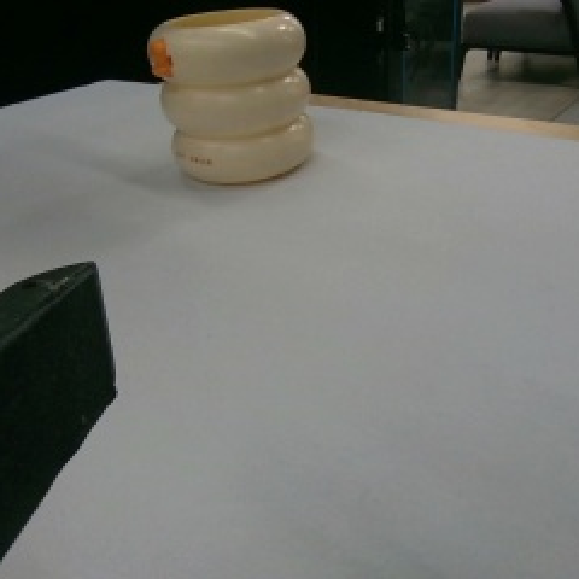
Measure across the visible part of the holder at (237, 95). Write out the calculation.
Real size ≈ 9.6 cm
Edge pixels: (162, 103), (308, 89)
Size in pixels = √((308 − 162)² + (103 − 89)²) = 147 px
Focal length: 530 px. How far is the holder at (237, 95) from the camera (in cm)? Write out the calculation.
Distance = focal length × real size ÷ size in pixels = 530 × 9.6 ÷ 147 = 34.6 cm
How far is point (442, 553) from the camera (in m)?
0.140
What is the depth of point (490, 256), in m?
0.264
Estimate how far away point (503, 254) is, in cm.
26.5
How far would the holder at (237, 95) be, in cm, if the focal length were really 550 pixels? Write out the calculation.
Distance = focal length × real size ÷ size in pixels = 550 × 9.6 ÷ 147 = 35.9 cm
